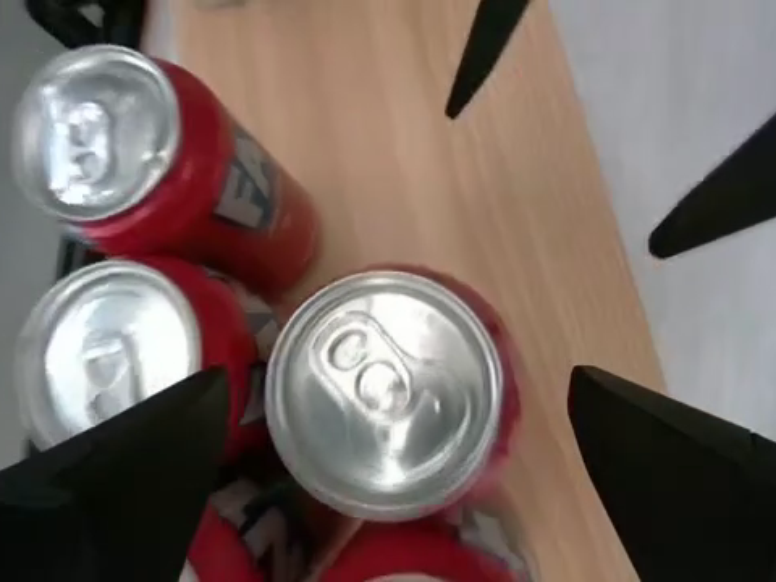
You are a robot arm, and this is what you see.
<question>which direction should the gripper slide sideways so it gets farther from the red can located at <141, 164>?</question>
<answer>right</answer>
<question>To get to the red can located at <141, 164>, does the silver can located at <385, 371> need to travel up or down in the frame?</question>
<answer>up</answer>
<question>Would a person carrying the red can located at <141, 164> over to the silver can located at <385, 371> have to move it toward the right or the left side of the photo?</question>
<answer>right</answer>
